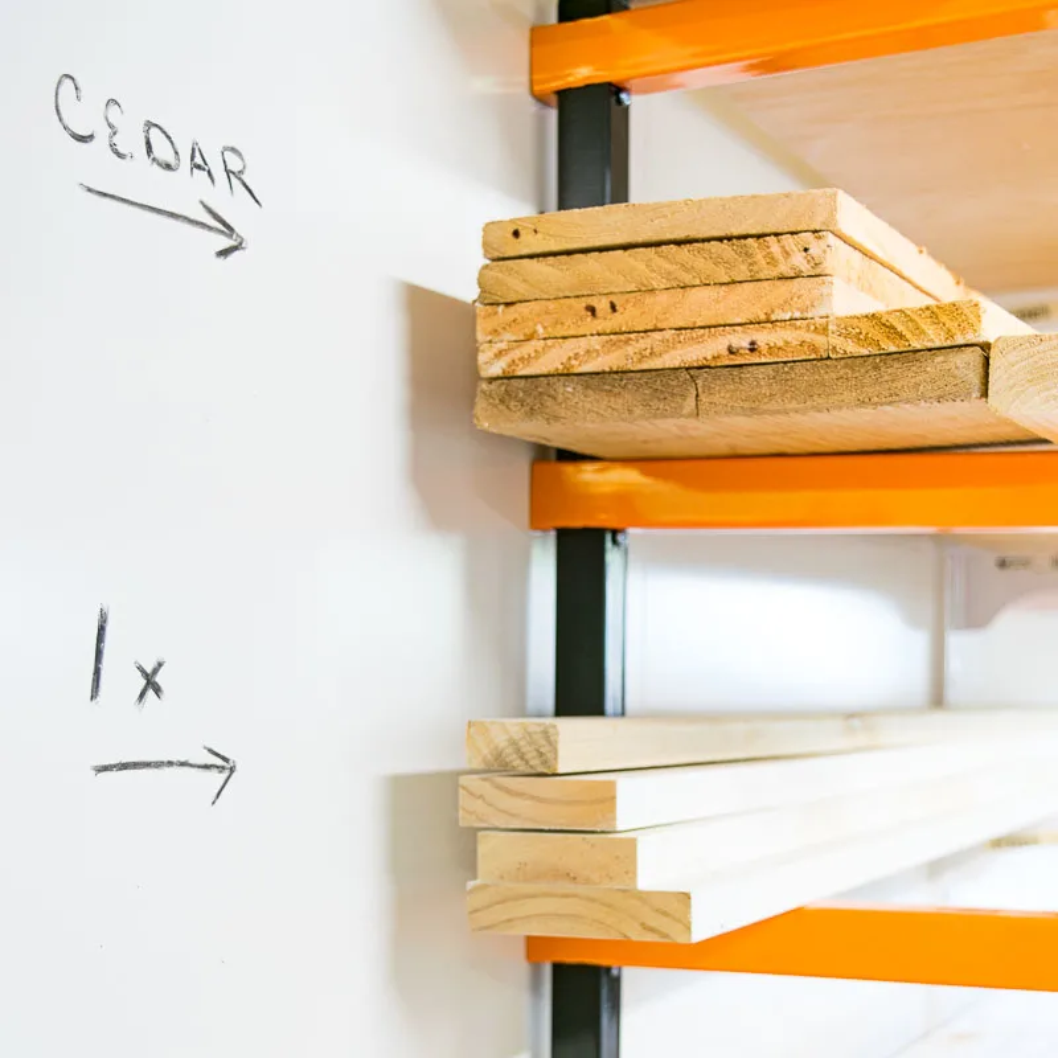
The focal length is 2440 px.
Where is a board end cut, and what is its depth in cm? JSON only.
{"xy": [578, 911], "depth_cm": 88.2}
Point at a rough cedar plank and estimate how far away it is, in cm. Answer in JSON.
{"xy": [757, 406], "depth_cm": 86.1}
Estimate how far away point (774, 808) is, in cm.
95.9
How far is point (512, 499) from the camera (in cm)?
100.3
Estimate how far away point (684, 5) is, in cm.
100.0
